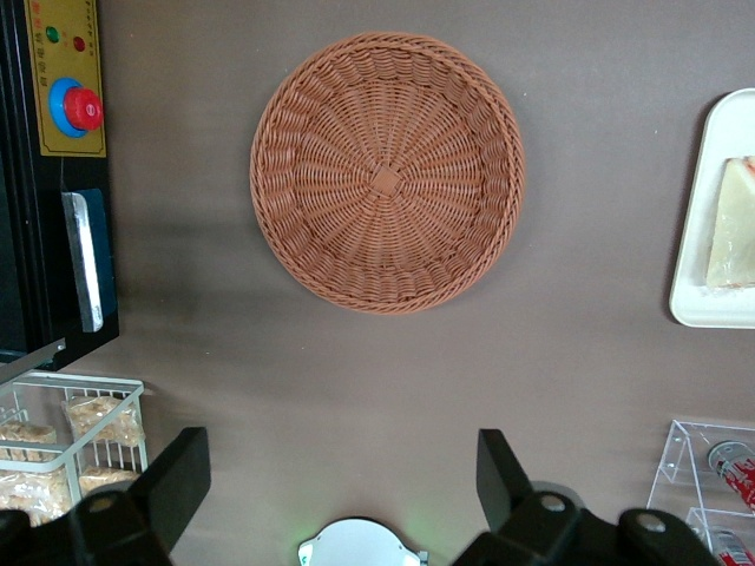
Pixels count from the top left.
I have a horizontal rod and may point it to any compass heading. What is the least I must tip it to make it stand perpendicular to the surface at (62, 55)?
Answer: About 1 deg
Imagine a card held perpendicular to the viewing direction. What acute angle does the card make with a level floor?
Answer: About 18 deg
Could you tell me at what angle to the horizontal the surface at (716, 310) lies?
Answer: About 2 deg
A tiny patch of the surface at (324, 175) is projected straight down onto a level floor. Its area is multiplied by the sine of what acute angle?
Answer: About 88 deg
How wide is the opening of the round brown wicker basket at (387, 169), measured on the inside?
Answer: About 27.5 centimetres
